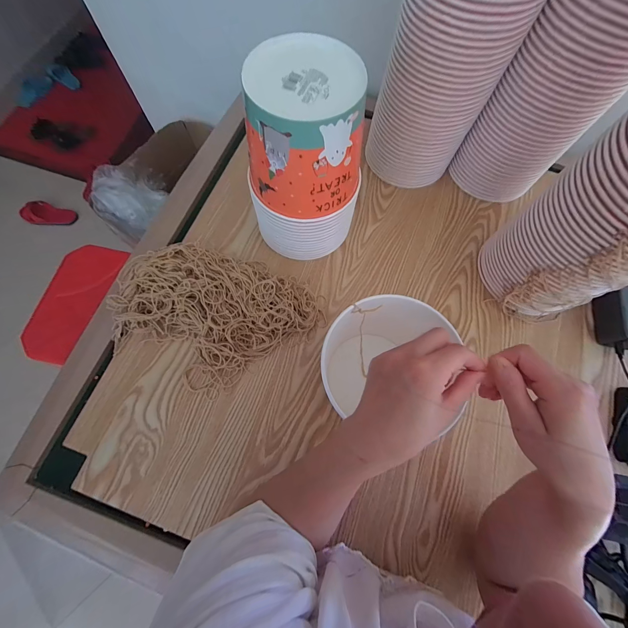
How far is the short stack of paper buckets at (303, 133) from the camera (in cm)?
40.3
